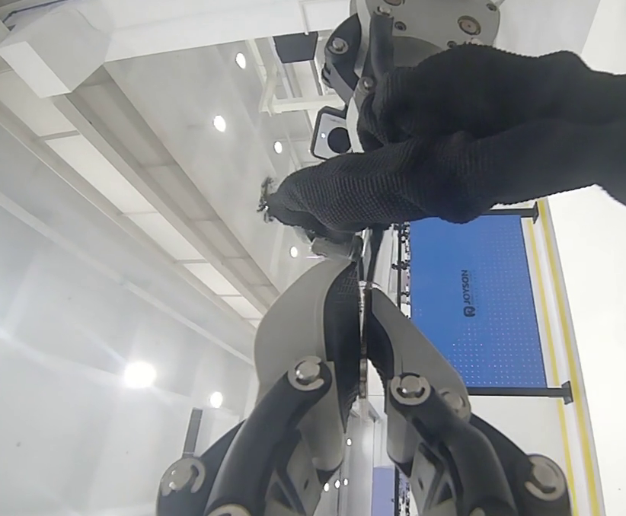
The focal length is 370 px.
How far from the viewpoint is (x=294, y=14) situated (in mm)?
3131

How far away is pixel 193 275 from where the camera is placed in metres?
4.313

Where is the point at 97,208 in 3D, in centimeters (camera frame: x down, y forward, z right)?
(-42.8, 340.8, -188.6)

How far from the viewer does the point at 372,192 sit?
10.1 centimetres

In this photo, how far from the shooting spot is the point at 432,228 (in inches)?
94.16

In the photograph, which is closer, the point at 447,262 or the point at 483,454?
the point at 483,454

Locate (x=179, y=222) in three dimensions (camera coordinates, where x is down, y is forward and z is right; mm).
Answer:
(-343, 3770, -1309)

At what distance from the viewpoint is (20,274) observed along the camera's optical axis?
2.765 meters

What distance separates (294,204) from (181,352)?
4.243m

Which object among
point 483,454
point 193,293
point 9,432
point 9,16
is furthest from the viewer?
point 193,293

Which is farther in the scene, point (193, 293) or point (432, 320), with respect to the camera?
point (193, 293)

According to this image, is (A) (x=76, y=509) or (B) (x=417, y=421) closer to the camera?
(B) (x=417, y=421)

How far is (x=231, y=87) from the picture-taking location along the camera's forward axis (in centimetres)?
475.2

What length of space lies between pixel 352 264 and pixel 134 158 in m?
4.050

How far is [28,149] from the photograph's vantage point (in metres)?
2.961

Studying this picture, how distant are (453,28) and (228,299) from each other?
467.6 centimetres

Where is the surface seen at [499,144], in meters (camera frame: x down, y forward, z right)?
(-0.029, 0.089, 0.047)

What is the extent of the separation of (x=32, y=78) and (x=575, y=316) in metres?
3.447

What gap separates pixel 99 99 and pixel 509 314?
3634 mm

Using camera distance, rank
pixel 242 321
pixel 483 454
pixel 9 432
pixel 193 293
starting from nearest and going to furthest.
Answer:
pixel 483 454 < pixel 9 432 < pixel 193 293 < pixel 242 321

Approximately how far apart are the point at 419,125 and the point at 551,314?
88.71 inches

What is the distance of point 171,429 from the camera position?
3706 mm

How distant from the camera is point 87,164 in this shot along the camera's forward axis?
324.6 cm
